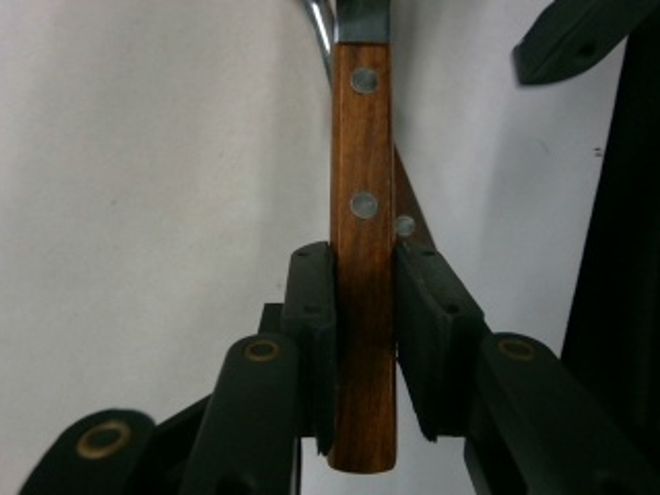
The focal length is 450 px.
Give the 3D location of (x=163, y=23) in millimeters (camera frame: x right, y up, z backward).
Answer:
(-52, 70, -138)

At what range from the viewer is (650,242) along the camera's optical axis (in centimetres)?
13.9

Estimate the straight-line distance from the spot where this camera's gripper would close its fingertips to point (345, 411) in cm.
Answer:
3.6

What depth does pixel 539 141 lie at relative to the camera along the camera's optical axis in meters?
0.139

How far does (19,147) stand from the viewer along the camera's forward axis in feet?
0.445

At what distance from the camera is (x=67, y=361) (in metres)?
0.133

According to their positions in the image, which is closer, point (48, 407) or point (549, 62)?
point (549, 62)

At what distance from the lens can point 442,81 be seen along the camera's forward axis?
0.458 ft

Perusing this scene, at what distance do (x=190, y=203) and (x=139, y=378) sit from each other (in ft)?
0.180

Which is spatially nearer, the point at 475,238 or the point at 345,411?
the point at 345,411

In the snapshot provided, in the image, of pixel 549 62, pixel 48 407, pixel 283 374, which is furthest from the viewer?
pixel 48 407

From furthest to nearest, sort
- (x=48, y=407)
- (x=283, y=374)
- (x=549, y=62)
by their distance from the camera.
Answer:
(x=48, y=407), (x=549, y=62), (x=283, y=374)

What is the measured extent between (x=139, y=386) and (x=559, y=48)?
0.137 meters

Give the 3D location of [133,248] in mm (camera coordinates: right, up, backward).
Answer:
(-60, 0, -135)

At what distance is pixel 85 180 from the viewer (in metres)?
0.136

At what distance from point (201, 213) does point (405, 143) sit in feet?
0.217

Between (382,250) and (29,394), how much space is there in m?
0.118

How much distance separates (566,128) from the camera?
14.0 centimetres

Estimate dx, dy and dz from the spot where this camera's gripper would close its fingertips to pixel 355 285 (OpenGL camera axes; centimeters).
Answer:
(-0.3, 0.0, 2.5)

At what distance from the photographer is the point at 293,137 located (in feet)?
0.452

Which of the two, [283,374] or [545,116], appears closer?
[283,374]

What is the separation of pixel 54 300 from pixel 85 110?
59 mm

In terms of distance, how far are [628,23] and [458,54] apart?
0.064m

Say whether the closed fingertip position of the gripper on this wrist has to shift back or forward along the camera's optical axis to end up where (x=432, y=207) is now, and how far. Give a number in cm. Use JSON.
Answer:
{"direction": "forward", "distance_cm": 2.4}

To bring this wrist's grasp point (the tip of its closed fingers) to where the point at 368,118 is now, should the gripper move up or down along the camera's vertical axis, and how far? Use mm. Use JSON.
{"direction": "up", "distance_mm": 33}

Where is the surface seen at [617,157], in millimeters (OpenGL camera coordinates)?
(90, 28, -139)

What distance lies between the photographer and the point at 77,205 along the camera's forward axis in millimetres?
135
